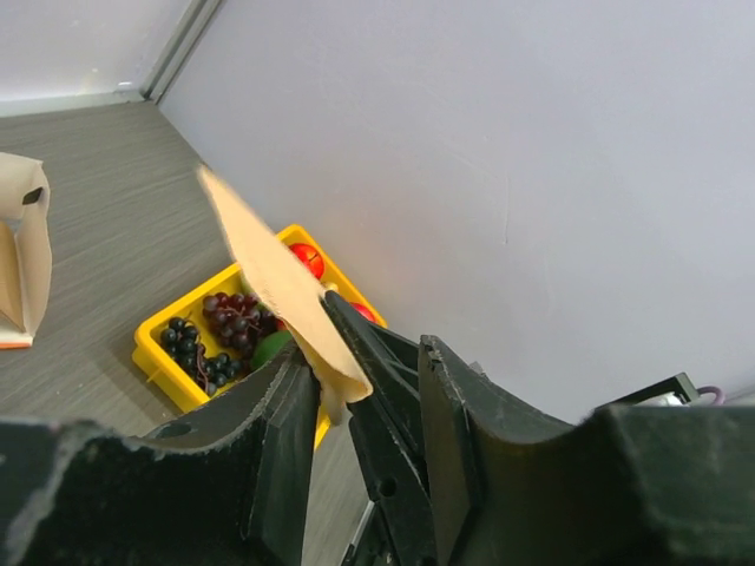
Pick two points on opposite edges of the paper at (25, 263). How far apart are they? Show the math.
Real size ~ 18.5 cm
Endpoints: (25, 157), (25, 346)
Apparent size = 346 - 157 = 189 px
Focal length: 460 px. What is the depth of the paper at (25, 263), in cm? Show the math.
Distance from the camera = focal length * real size / apparent size = 460 * 18.5 / 189 = 45.0 cm
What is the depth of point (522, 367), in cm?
83.3
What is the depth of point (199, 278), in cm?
66.4
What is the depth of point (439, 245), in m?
0.79
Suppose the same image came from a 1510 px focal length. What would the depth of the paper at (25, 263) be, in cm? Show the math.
Distance from the camera = focal length * real size / apparent size = 1510 * 18.5 / 189 = 147.8 cm
